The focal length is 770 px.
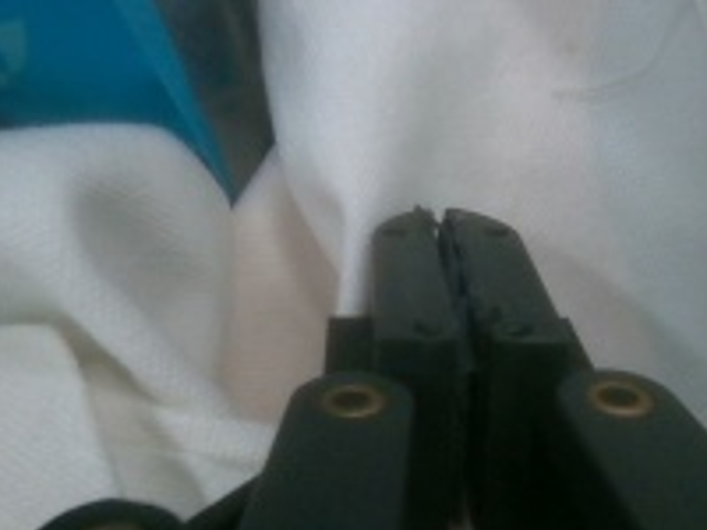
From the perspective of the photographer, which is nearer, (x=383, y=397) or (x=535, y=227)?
(x=383, y=397)

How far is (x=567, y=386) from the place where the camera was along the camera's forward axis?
72 millimetres

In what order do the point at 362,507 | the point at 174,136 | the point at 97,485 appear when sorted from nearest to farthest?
the point at 362,507 < the point at 97,485 < the point at 174,136

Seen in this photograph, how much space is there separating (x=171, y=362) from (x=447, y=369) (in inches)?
1.92

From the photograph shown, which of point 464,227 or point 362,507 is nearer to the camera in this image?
point 362,507

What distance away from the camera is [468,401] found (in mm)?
81

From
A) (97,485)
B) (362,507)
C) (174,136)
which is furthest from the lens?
(174,136)

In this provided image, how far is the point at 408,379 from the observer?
7.8 centimetres

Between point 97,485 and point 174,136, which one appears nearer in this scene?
point 97,485

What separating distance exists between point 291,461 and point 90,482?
0.04 metres

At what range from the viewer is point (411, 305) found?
3.26 inches

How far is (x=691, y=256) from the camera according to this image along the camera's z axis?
4.25 inches

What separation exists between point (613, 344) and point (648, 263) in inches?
0.49

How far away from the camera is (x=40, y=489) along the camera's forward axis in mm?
96

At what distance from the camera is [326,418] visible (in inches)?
2.69

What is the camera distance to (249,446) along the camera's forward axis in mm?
107

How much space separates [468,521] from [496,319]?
0.073 ft

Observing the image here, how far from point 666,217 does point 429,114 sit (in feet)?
0.12

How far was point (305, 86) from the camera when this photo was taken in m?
0.11

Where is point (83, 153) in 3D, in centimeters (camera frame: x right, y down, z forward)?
(-3.8, -1.6, 10.8)

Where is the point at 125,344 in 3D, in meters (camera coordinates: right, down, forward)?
(-0.032, 0.011, 0.109)

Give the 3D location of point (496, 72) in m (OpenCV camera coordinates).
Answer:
(0.020, -0.028, 0.108)

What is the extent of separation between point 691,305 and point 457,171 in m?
0.04
